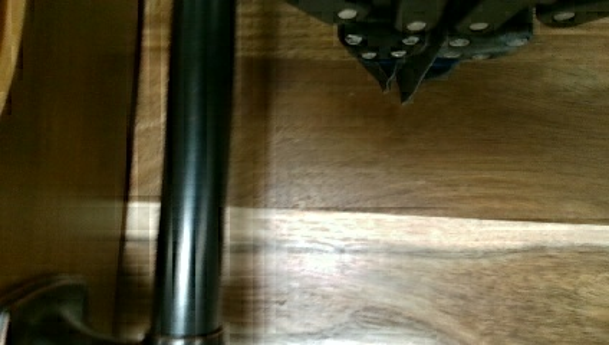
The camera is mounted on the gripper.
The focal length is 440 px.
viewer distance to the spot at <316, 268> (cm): 20.7
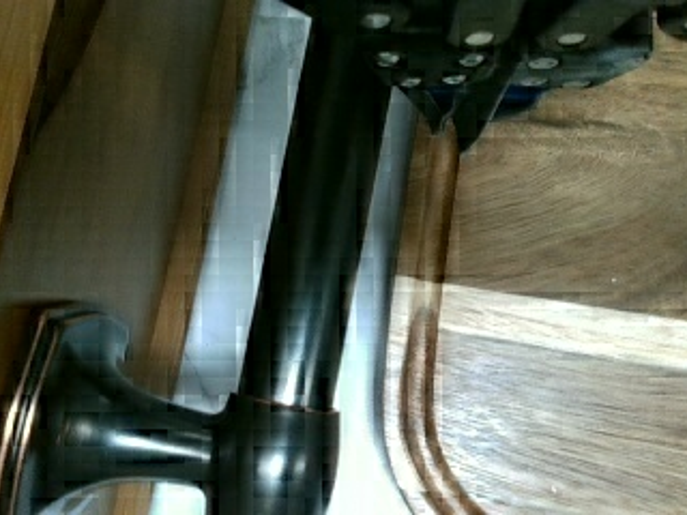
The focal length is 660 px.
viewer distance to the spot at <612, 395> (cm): 20.4
